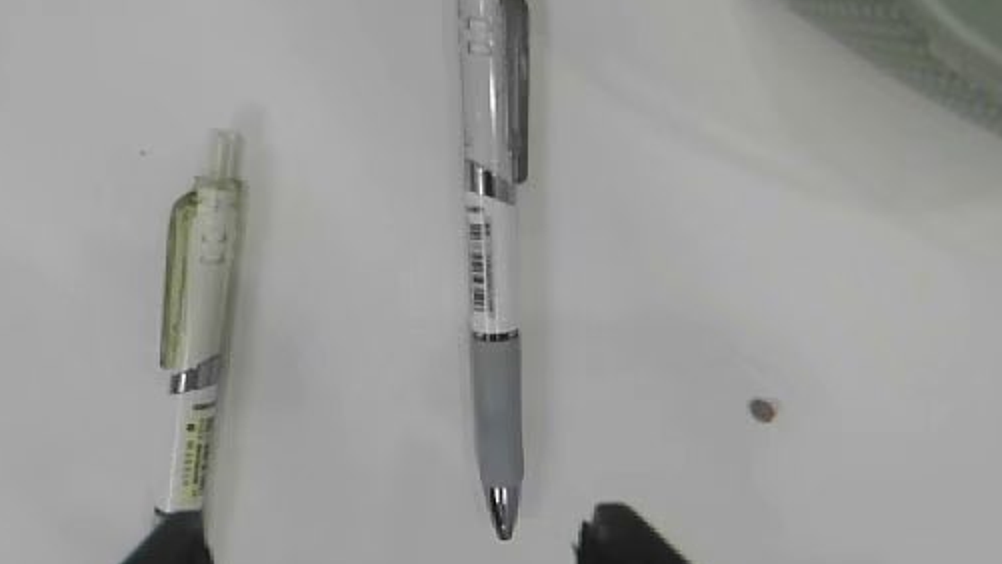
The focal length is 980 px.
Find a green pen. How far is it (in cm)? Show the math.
Location: (199, 319)
Edges: (163, 322), (231, 327)
Size in the image = √((231 - 163)² + (327 - 322)²) = 68 px
Physical size ≈ 1.7 cm
Depth = focal length · physical size / size in the image = 980 · 1.7 / 68 = 24.5 cm
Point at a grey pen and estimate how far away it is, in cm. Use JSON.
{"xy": [487, 269], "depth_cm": 22.8}
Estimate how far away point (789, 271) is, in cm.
23.8
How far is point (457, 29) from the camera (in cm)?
22.3
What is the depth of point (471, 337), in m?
0.242
